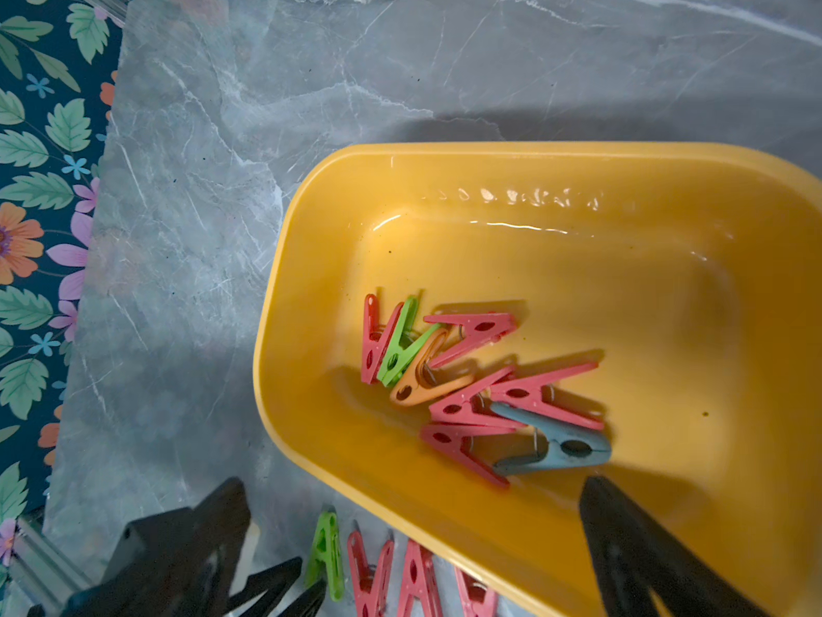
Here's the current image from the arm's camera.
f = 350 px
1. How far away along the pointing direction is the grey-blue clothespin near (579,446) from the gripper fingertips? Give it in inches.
about 2.5 inches
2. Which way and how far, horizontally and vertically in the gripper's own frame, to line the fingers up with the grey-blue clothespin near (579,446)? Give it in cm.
8.6 centimeters to the right; 5.1 centimeters down
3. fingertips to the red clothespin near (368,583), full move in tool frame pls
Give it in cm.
2.4 centimeters to the left; 16.6 centimeters down; 6.2 centimeters forward
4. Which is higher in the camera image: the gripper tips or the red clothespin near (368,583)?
the gripper tips
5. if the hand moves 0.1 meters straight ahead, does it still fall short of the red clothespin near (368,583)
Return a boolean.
false
